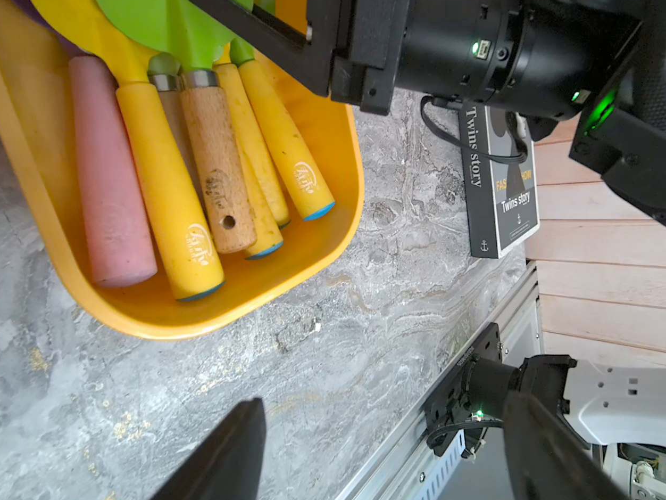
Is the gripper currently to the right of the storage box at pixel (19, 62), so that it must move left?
Yes
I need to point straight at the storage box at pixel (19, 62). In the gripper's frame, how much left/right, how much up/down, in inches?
6.3 in to the left, 2.8 in up
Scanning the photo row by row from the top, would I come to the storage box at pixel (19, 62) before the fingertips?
Yes
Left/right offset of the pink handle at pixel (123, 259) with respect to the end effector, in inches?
4.4 in to the left
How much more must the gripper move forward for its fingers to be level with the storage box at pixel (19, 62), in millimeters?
105 mm
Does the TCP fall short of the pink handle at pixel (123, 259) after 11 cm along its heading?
No
